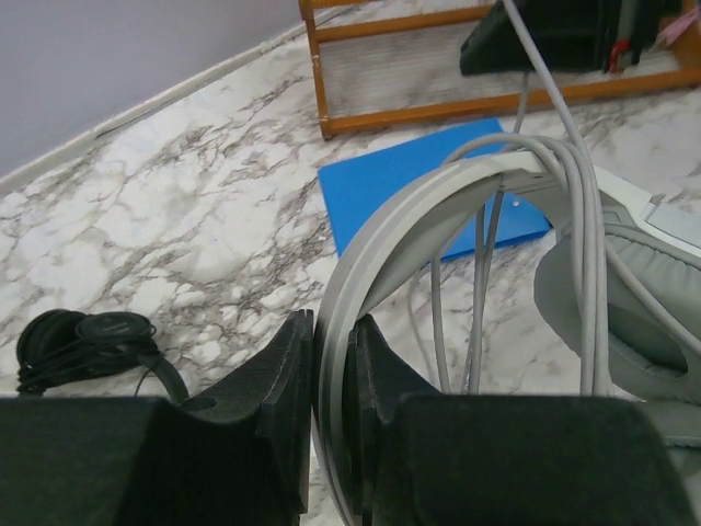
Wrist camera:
- For this image, determine the depth of the point at (116, 286).
A. 10.8 in
B. 19.1 in
- B.
- Roughly how far is the point at (495, 124) from the point at (598, 136) in the actual scene?
A. 15.1 in
B. 5.2 in
C. 10.6 in
D. 7.5 in
- B.
- So how far away from us is the point at (19, 203) in this picture?
A. 21.4 in
B. 41.8 in
C. 81.5 in
- A.
- Say which is nearer to the lens: the point at (543, 322) or the point at (376, 145).
A. the point at (376, 145)
B. the point at (543, 322)
- B.
- For this image, determine the depth of the point at (598, 136).
A. 20.8 in
B. 6.8 in
C. 11.9 in
D. 36.6 in
- A.
- Estimate the real-world distance between the point at (116, 286) and the point at (543, 322).
A. 38.4 in
B. 18.5 in
- B.
- Tell me if the point at (96, 307) is nearer to the camera than 38 in.
A. No
B. Yes
- B.
